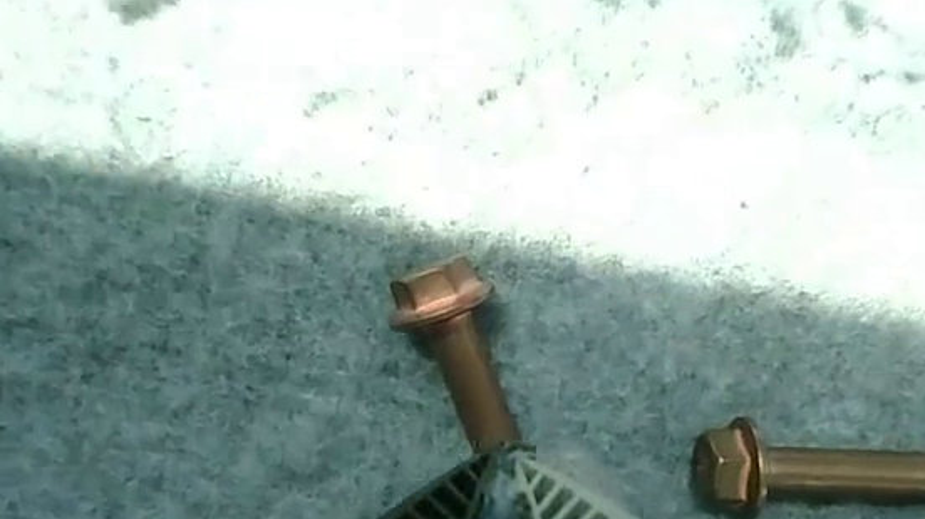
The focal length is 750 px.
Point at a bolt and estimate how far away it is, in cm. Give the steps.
Position in the image: (438, 300)
Opposite edges: (434, 266), (464, 431)
Apparent span = √((464 - 434)² + (431 - 266)²) = 168 px
Real span ≈ 3.3 cm
Depth = focal length × real span / apparent span = 750 × 3.3 / 168 = 14.7 cm
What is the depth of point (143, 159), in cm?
14.6
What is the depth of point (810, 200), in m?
0.15
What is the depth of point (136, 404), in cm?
15.3
